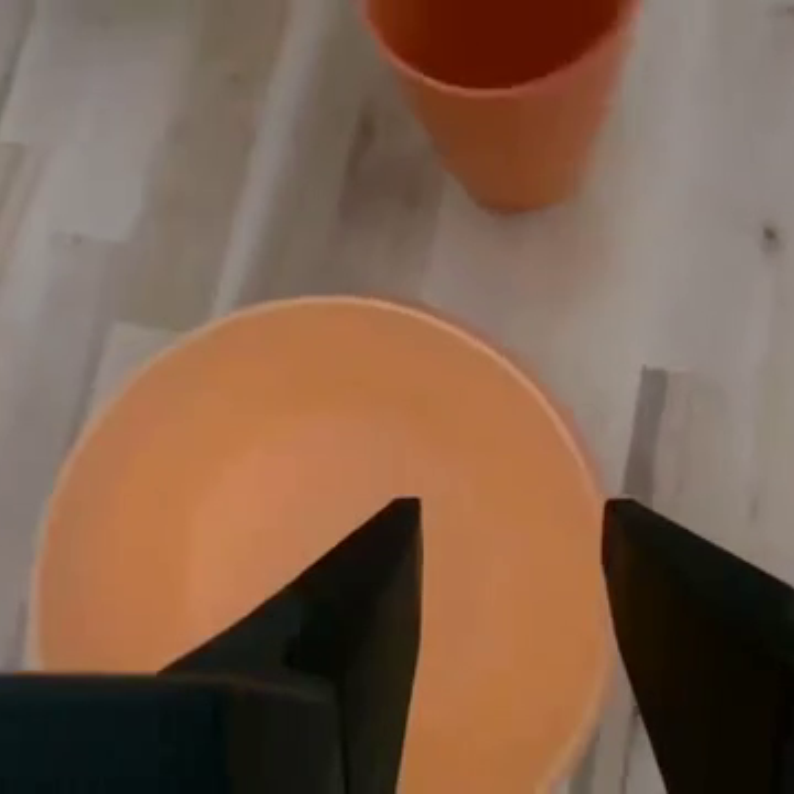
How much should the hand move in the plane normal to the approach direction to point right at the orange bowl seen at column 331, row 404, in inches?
2.1 in left, 1.6 in down
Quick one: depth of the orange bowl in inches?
10.6 in
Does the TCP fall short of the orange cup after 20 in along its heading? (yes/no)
no
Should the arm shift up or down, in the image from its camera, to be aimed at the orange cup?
up
